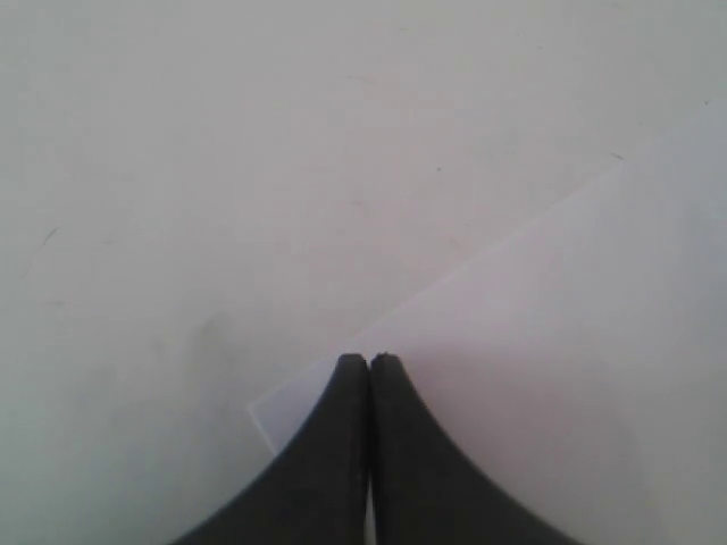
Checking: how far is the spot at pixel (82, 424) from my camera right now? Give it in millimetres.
Estimated at 105 mm.
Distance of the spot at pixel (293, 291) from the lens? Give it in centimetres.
The camera is 13.6 cm from the spot at pixel (293, 291).
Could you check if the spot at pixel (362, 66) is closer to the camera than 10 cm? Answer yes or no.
No
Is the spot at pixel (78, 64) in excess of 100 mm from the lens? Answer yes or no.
Yes
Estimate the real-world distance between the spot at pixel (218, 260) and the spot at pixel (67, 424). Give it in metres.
Around 0.045 m, point to point.
